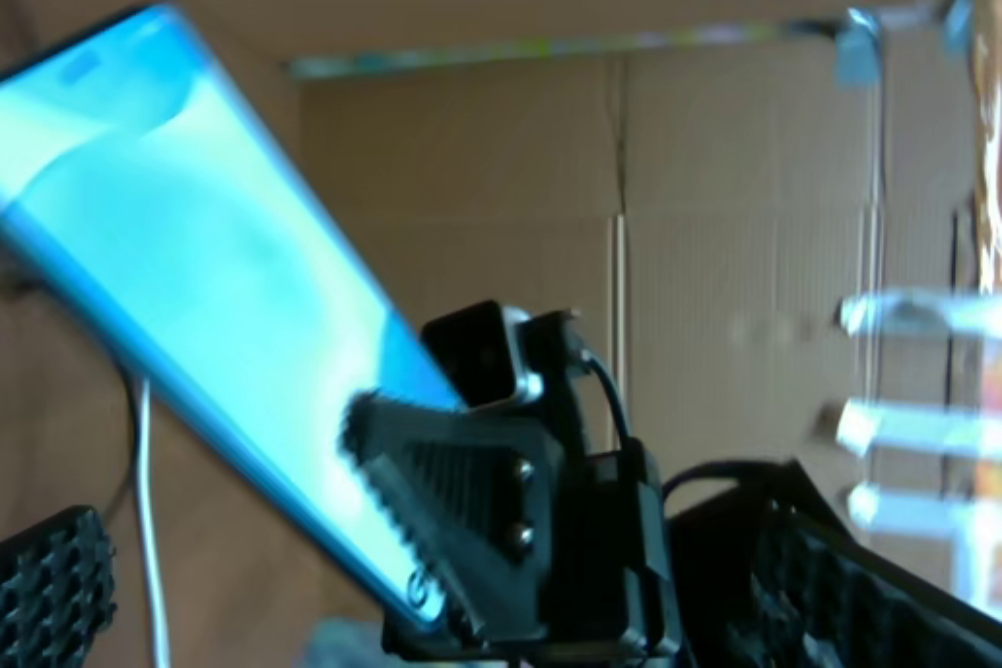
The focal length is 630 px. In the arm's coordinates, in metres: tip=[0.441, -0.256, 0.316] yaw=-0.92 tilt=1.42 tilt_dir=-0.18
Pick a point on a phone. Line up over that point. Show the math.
Phone: at (107, 154)
Going straight down, the gripper lands: left of the image
Gap right in the image ≈ -0.005 m, ignoring height (the point only appears right of the landing spot because of the viewpoint)
Gap up in the image ≈ 0.069 m
Image right, in the arm's axes = (cos(yaw), sin(yaw)) = (cos(-0.92), sin(-0.92)) = (0.606, -0.796)
Image up, in the arm's axes = (-sin(yaw), cos(yaw)) = (0.796, 0.606)
Move = gap right × image right + gap up × image up = -0.005 × (0.606, -0.796) + 0.069 × (0.796, 0.606) = (0.052, 0.046) m
New position = tip + move = (0.441, -0.256) + (0.052, 0.046) = (0.493, -0.210) m
Distance to move = √(0.052² + 0.046²) = 0.069 m
Lined up to begin with (within 0.02 m)? 0.069 ≥ 0.02, so no
